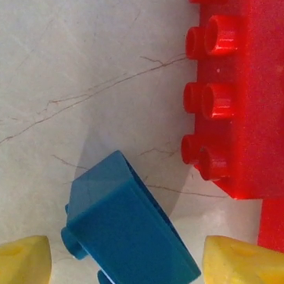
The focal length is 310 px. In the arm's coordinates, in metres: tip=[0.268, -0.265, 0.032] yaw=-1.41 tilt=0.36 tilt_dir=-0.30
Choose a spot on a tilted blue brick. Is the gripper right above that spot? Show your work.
Tilted blue brick: pixel (129, 245)
Going straight down, the gripper lands at: (127, 252)
Gap right in the picture ≈ -0.003 m
Gap up in the picture ≈ 0.012 m
Picture right, in the arm's axes = (cos(yaw), sin(yaw)) = (cos(-1.41), sin(-1.41)) = (0.160, -0.987)
Picture up, in the arm's axes = (-sin(yaw), cos(yaw)) = (0.987, 0.160)
Move = gap right * picture right + gap up * picture up = -0.003 * (0.160, -0.987) + 0.012 * (0.987, 0.160) = (0.011, 0.005) m
Target = tip + move = (0.268, -0.265) + (0.011, 0.005) = (0.279, -0.260) m
Length of the move = sqrt(0.011^2 + 0.005^2) = 0.012 m
Lined up (within 0.02 m)? 0.012 < 0.02, so yes
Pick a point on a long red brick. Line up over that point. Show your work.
Long red brick: pixel (262, 73)
Going straight down, the gripper lands at: (127, 252)
Gap right in the picture ≈ 0.029 m
Gap up in the picture ≈ 0.051 m
Picture right, in the arm's axes = (cos(yaw), sin(yaw)) = (cos(-1.41), sin(-1.41)) = (0.160, -0.987)
Picture up, in the arm's axes = (-sin(yaw), cos(yaw)) = (0.987, 0.160)
Move = gap right * picture right + gap up * picture up = 0.029 * (0.160, -0.987) + 0.051 * (0.987, 0.160) = (0.055, -0.020) m
Target = tip + move = (0.268, -0.265) + (0.055, -0.020) = (0.323, -0.285) m
Length of the move = sqrt(0.055^2 + (-0.020)^2) = 0.059 m
Already lined up (within 0.02 m)? 0.059 >= 0.02, so no
